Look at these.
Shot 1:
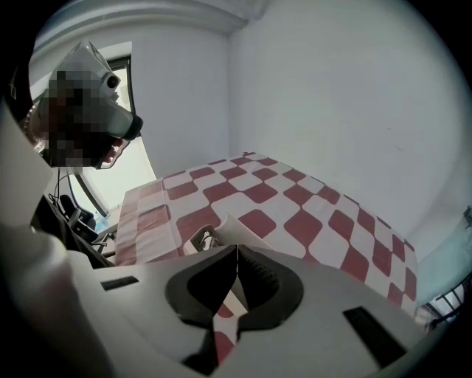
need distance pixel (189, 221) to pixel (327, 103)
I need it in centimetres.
103.4 cm
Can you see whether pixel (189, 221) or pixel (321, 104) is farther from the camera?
I'd go with pixel (321, 104).
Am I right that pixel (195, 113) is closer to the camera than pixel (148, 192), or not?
No.
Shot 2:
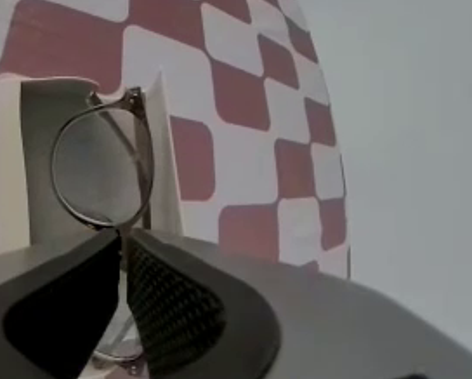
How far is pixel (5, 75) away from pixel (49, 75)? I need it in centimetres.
Roughly 2.8 cm.
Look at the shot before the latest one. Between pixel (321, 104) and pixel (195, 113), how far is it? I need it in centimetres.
That's roughly 117.5 cm.
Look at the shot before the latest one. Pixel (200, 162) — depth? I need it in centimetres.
The camera is 136.8 cm from pixel (200, 162).
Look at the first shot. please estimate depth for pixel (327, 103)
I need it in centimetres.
Estimated at 53.3 cm.
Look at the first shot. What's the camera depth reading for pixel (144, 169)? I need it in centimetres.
The depth is 117.3 cm.
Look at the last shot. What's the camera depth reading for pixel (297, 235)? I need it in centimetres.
The depth is 32.0 cm.
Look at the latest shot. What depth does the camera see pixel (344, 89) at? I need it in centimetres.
Estimated at 92.9 cm.
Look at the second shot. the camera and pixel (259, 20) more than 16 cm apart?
Yes.
